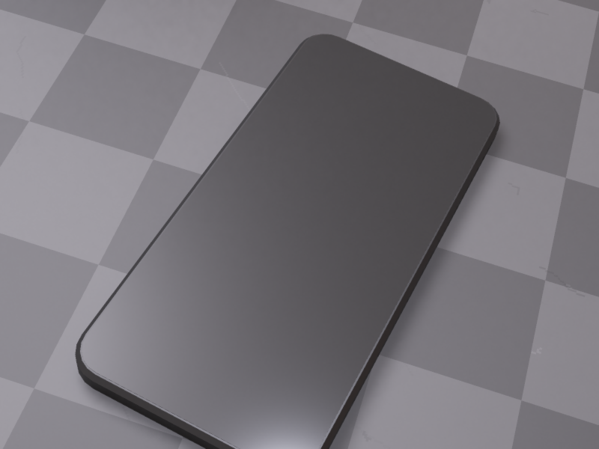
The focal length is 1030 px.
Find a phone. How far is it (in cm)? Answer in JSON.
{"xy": [291, 254], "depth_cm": 31.6}
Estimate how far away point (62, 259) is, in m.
0.317
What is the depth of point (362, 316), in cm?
30.5
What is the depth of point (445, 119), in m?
0.354
